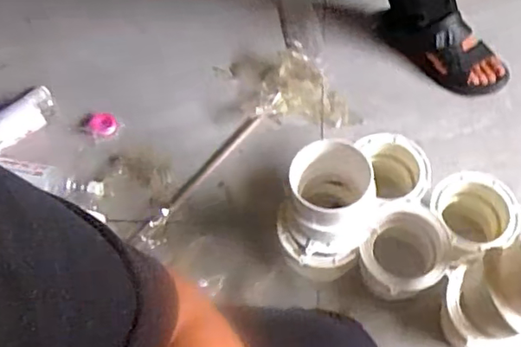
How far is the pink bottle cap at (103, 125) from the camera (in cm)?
104.5
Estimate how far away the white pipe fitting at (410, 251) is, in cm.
90.3
